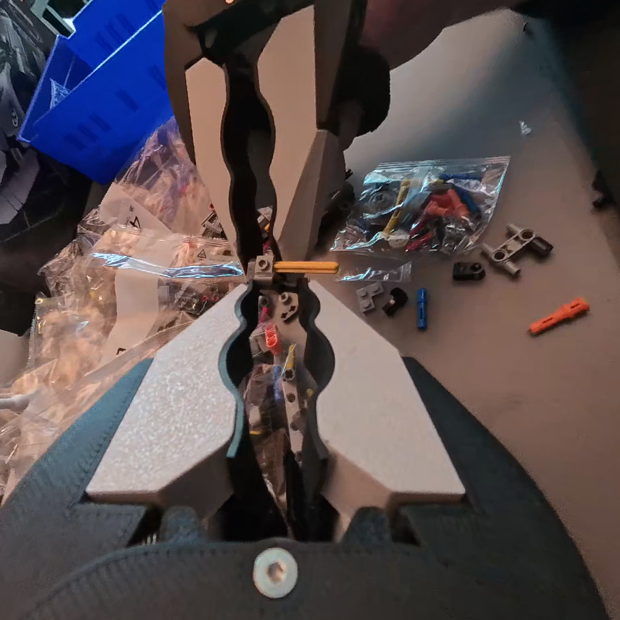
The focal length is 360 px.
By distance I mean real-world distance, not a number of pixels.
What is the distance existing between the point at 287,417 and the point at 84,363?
0.209 meters

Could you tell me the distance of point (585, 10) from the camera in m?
0.220

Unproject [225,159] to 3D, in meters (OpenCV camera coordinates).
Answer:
(-0.037, -0.064, 0.155)

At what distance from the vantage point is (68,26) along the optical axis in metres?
2.227

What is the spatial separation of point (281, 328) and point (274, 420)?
0.226 feet

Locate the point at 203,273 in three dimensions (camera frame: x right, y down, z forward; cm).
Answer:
(-8.5, -2.7, 27.7)

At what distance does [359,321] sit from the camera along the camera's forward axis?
0.358 ft

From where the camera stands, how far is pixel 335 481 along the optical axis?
6.9 cm

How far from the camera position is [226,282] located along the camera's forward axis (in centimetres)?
27.2

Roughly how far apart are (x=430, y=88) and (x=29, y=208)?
1.470ft

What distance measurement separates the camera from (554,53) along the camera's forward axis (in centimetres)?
22.8

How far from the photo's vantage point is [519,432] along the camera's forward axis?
0.171m

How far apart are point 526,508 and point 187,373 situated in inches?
2.84

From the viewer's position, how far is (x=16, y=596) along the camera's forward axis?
0.045 m

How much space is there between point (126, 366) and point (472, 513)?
0.768 feet

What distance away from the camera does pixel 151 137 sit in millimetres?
349

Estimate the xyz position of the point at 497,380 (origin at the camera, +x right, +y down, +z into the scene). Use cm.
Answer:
(8.9, 3.5, 18.3)
